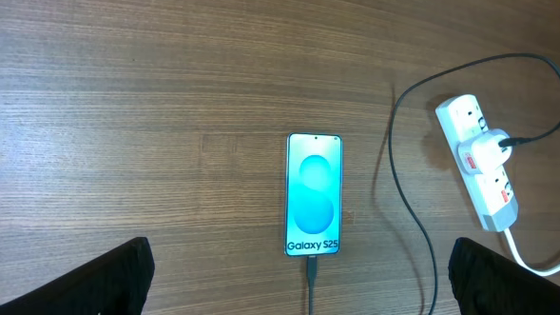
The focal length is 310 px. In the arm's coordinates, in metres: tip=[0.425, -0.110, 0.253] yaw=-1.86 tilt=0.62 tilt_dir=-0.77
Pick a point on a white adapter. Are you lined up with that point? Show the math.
White adapter: pixel (480, 157)
Where the gripper would land, going straight down: (228, 193)
Error right in the image: about 0.318 m
Error up in the image: about 0.048 m
Image right, in the arm's axes = (cos(yaw), sin(yaw)) = (cos(-1.86), sin(-1.86)) = (-0.285, -0.958)
Image up, in the arm's axes = (-sin(yaw), cos(yaw)) = (0.958, -0.285)
Move = error right * image right + error up * image up = 0.318 * (-0.285, -0.958) + 0.048 * (0.958, -0.285) = (-0.045, -0.318) m
Target = tip + move = (0.425, -0.110) + (-0.045, -0.318) = (0.380, -0.428) m
Length of the move = sqrt((-0.045)^2 + (-0.318)^2) = 0.321 m
Lined up (within 0.02 m)? 0.321 >= 0.02, so no
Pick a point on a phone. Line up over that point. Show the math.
Phone: pixel (314, 171)
Where the gripper would land, going straight down: (228, 193)
Error right in the image: about 0.101 m
Error up in the image: about 0.026 m
Image right, in the arm's axes = (cos(yaw), sin(yaw)) = (cos(-1.86), sin(-1.86)) = (-0.285, -0.958)
Image up, in the arm's axes = (-sin(yaw), cos(yaw)) = (0.958, -0.285)
Move = error right * image right + error up * image up = 0.101 * (-0.285, -0.958) + 0.026 * (0.958, -0.285) = (-0.004, -0.104) m
Target = tip + move = (0.425, -0.110) + (-0.004, -0.104) = (0.421, -0.214) m
Length of the move = sqrt((-0.004)^2 + (-0.104)^2) = 0.104 m
Lined up before moving (within 0.02 m)? 0.104 >= 0.02, so no
